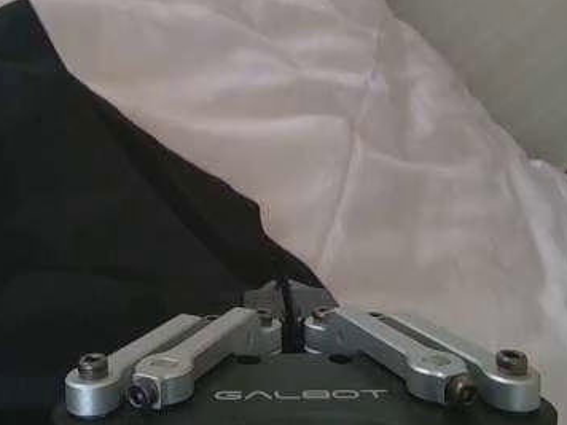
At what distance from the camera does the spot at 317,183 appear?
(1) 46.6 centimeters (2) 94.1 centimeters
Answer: 1
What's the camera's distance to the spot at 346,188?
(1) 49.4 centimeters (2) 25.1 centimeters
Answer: 1
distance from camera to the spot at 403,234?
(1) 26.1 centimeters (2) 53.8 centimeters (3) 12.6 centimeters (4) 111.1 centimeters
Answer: 2
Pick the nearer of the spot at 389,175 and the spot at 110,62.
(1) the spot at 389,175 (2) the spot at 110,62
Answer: 2
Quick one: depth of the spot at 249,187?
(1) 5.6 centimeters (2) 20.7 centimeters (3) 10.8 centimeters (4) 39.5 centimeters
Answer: 4
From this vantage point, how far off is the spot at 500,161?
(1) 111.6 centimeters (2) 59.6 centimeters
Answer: 1
